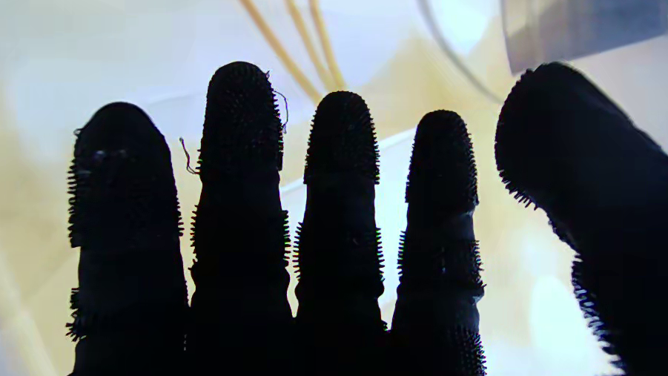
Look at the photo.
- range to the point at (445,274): 0.101 metres
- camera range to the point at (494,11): 0.555 metres
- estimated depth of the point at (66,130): 0.330 metres
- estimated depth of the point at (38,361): 0.314 metres
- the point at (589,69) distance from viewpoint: 0.630 metres
